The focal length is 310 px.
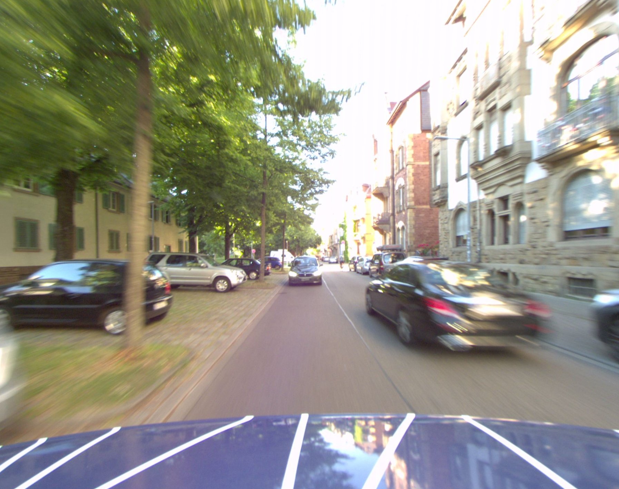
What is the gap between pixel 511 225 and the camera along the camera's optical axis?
41.6ft

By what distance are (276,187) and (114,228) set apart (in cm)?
1358

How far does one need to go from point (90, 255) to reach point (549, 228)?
75.9ft

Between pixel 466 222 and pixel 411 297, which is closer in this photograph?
pixel 411 297

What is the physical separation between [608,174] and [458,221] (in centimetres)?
899

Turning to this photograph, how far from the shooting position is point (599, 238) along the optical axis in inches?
359

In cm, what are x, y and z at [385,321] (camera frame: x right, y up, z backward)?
(146, -149, -602)

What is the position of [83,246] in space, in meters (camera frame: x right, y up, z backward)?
(-13.43, -0.15, -18.43)

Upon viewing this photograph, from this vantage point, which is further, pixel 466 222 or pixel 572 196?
pixel 466 222

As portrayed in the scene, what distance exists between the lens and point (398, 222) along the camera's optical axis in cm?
2828

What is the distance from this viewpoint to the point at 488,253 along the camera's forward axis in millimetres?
14256

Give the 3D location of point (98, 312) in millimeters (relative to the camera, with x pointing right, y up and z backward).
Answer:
(-3925, -1259, -5706)

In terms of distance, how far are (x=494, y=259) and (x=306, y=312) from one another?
9.31 metres

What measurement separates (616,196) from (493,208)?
5431 mm

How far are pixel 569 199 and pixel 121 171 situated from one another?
12293 mm

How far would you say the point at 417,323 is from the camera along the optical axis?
424 centimetres

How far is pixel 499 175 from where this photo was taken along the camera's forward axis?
13.0m

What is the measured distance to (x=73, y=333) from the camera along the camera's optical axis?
577 centimetres

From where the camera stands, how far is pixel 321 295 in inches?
547

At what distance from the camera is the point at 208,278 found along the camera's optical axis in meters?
12.8

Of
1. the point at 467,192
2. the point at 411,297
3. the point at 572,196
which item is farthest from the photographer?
the point at 467,192

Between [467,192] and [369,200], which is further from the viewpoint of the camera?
[369,200]

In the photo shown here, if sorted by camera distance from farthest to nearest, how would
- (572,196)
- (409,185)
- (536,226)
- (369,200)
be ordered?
(369,200)
(409,185)
(536,226)
(572,196)
